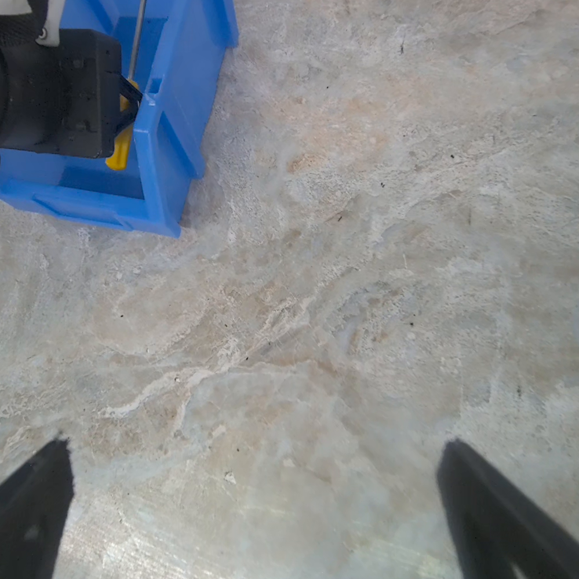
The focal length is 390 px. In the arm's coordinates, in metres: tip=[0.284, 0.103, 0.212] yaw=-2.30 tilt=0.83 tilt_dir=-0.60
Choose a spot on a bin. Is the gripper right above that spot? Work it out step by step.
Bin: at (188, 73)
Spot straight below the gripper: (296, 414)
Error right in the image ≈ -0.071 m
Error up in the image ≈ 0.229 m
Image right, in the arm's axes = (cos(yaw), sin(yaw)) = (cos(-2.30), sin(-2.30)) = (-0.666, -0.746)
Image up, in the arm's axes = (-sin(yaw), cos(yaw)) = (0.746, -0.666)
Move = error right · image right + error up · image up = -0.071 · (-0.666, -0.746) + 0.229 · (0.746, -0.666) = (0.218, -0.100) m
Goal = tip + move = (0.284, 0.103) + (0.218, -0.100) = (0.502, 0.003) m
Distance to move = √(0.218² + (-0.100)²) = 0.240 m
Lined up (within 0.02 m)? 0.240 ≥ 0.02, so no
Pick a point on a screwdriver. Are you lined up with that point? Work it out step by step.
Screwdriver: at (139, 19)
Spot straight below the gripper: (296, 414)
Error right in the image ≈ -0.125 m
Error up in the image ≈ 0.308 m
Image right, in the arm's axes = (cos(yaw), sin(yaw)) = (cos(-2.30), sin(-2.30)) = (-0.666, -0.746)
Image up, in the arm's axes = (-sin(yaw), cos(yaw)) = (0.746, -0.666)
Move = error right · image right + error up · image up = -0.125 · (-0.666, -0.746) + 0.308 · (0.746, -0.666) = (0.313, -0.112) m
Goal = tip + move = (0.284, 0.103) + (0.313, -0.112) = (0.597, -0.009) m
Distance to move = √(0.313² + (-0.112)²) = 0.332 m
Lined up (within 0.02 m)? 0.332 ≥ 0.02, so no
